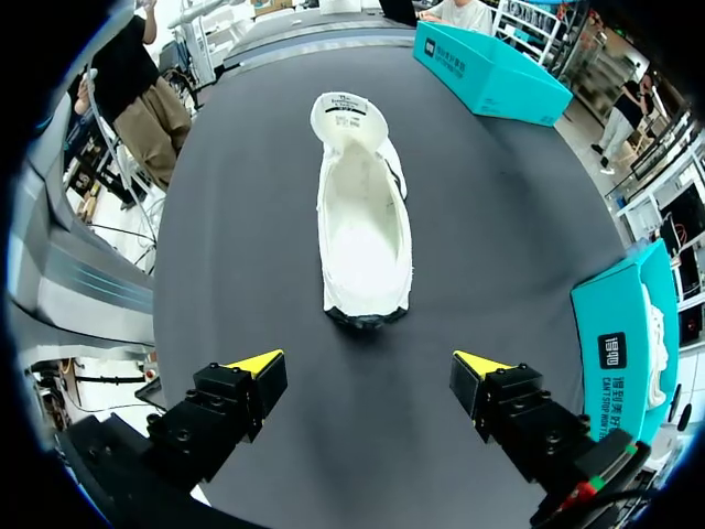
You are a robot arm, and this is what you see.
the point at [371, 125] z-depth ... 17.4 cm
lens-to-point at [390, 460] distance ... 20.6 cm
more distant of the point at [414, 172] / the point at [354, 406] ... the point at [414, 172]
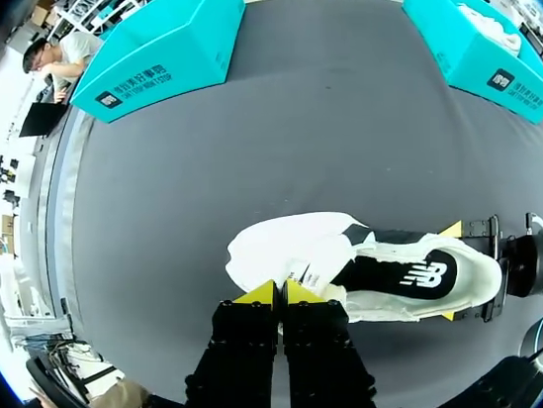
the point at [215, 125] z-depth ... 30.3 cm
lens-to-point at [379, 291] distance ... 19.2 cm
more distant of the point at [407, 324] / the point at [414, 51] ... the point at [414, 51]
